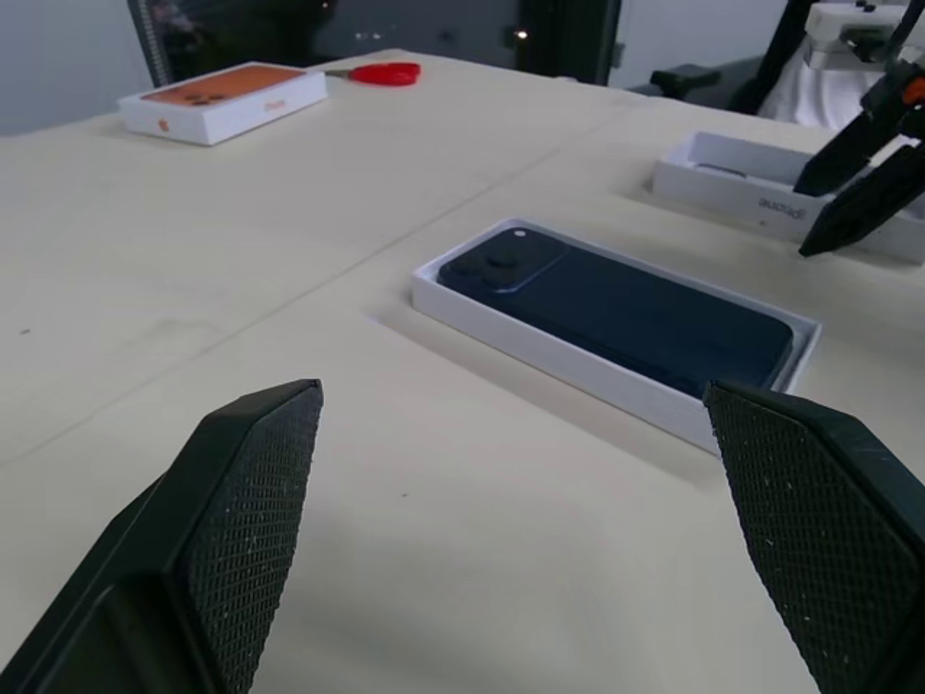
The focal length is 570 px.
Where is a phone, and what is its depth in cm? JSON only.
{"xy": [541, 275], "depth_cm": 28.5}
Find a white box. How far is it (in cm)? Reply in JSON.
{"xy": [656, 404], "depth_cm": 22.7}
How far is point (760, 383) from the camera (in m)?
0.224
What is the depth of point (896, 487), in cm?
6.3
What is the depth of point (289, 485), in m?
0.085
